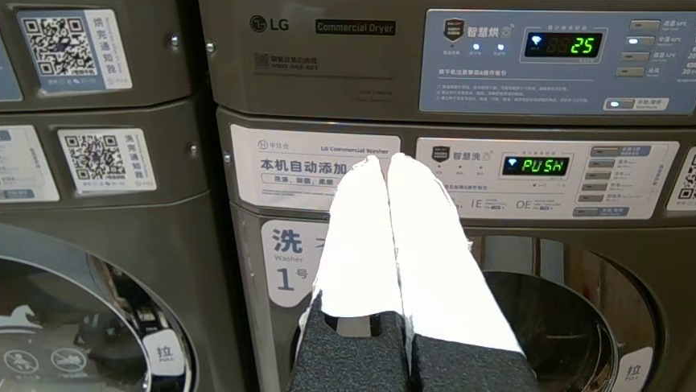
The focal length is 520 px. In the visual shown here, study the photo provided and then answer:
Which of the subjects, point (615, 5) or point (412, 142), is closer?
point (615, 5)

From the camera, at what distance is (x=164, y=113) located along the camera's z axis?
60.4cm

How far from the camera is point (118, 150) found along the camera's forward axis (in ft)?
2.034

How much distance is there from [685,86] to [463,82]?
0.727 feet

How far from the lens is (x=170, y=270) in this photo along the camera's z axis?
735 mm

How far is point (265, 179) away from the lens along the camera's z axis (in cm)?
62.0

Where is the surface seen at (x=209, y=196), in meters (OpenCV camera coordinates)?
(-0.182, 0.001, 0.699)

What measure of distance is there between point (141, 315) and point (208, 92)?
14.16 inches

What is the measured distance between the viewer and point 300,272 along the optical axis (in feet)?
2.278

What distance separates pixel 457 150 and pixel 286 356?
1.397 ft

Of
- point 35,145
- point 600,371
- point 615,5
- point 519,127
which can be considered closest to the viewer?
point 615,5

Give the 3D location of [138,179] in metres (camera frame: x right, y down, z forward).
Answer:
(-0.256, -0.020, 0.646)

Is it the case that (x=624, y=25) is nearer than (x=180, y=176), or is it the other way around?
(x=624, y=25)

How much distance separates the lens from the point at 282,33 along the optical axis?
516mm

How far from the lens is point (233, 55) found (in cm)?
54.1

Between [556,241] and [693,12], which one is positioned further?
[556,241]

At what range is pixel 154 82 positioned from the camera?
1.906ft

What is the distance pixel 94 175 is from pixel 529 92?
0.506 metres

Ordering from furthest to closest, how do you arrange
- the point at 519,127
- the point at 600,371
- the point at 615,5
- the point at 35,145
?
the point at 600,371
the point at 35,145
the point at 519,127
the point at 615,5

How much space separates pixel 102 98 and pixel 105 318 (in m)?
0.363

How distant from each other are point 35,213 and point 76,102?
0.177 metres

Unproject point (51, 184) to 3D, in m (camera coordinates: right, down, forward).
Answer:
(-0.359, -0.014, 0.638)

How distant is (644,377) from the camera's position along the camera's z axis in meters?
0.805
